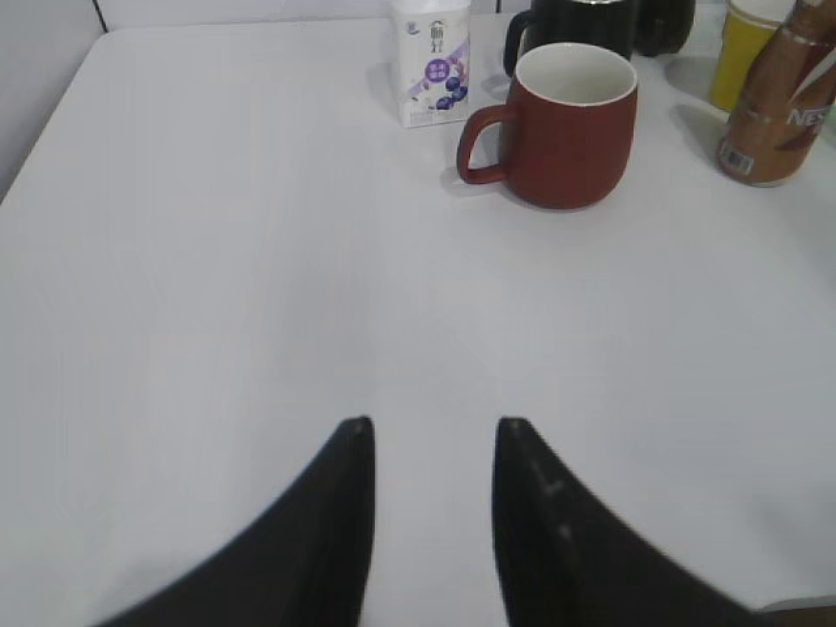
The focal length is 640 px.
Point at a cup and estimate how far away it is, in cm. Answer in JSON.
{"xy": [567, 116], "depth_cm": 39.0}
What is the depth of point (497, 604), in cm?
27.4
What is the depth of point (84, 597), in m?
0.279
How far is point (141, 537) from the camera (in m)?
0.296
